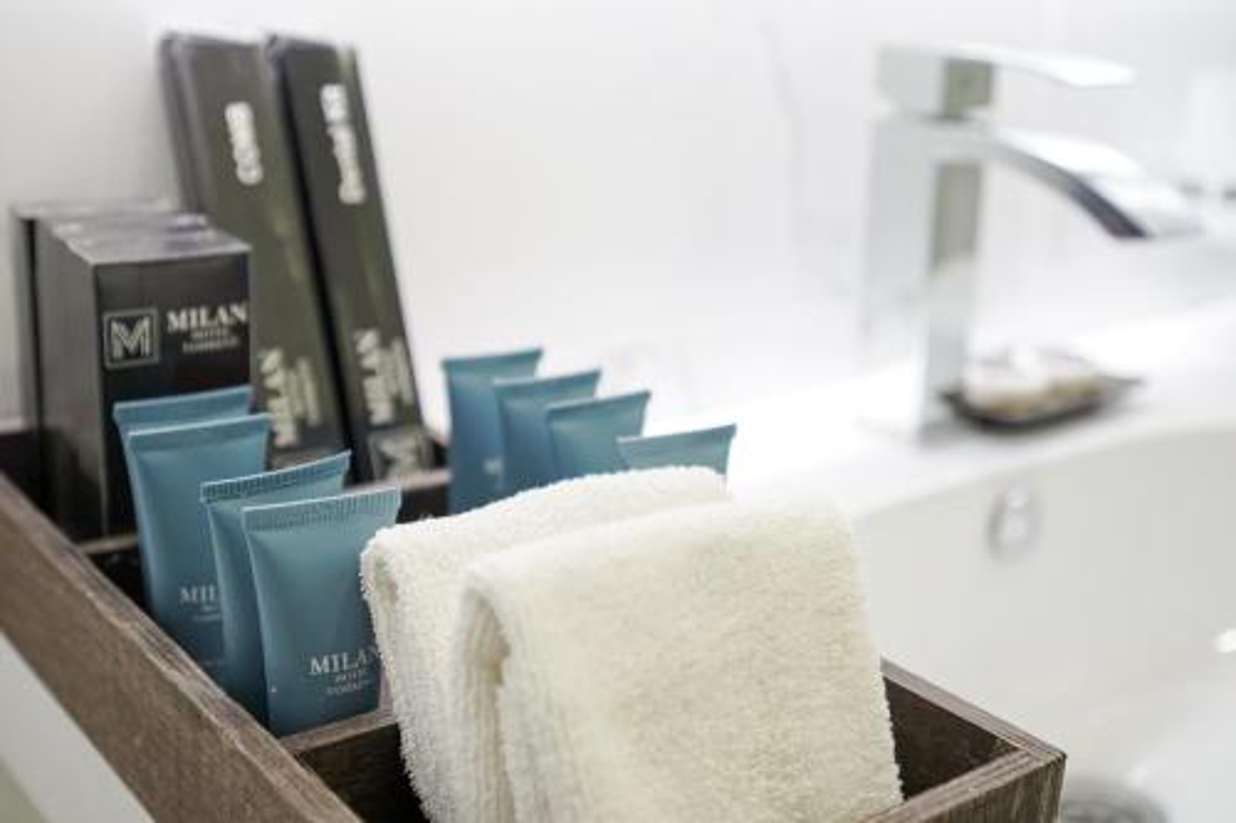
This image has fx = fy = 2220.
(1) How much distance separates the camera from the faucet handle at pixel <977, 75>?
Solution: Estimated at 103.3 cm.
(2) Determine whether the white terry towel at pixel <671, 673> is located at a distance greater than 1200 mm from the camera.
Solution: no
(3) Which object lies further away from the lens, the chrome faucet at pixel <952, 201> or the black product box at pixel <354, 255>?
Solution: I think the chrome faucet.
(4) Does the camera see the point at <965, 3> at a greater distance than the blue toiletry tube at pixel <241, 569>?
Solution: yes
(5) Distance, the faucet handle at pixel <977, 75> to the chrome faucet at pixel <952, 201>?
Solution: 6.5 cm or so.
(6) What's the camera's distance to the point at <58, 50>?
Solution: Depth: 86.4 cm.
